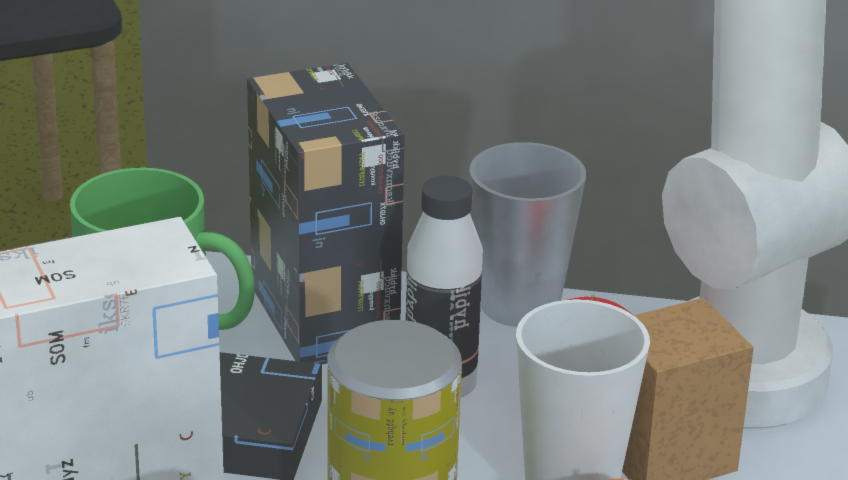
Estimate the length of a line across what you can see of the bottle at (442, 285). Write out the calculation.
True span ≈ 4.5 cm
Endpoints: (406, 285), (480, 287)
Span in the image = √((480 − 406)² + (287 − 285)²) = 74 px
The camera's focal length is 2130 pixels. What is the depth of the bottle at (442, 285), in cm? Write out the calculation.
Depth = focal length × true span / span in the image = 2130 × 4.5 / 74 = 129.5 cm
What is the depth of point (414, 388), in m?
1.146
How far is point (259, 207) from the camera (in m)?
1.368
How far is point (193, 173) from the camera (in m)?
1.665
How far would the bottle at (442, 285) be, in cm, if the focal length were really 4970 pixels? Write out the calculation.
Depth = focal length × true span / span in the image = 4970 × 4.5 / 74 = 302.2 cm
